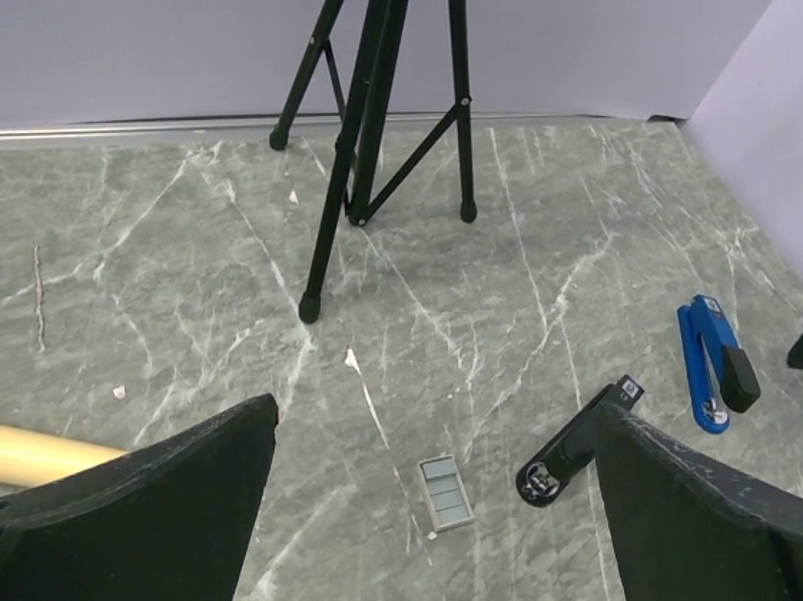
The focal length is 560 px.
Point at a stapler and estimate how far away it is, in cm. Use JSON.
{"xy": [707, 336], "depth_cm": 57.1}
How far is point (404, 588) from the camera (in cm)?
39.8
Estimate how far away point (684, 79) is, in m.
0.809
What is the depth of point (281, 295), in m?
0.500
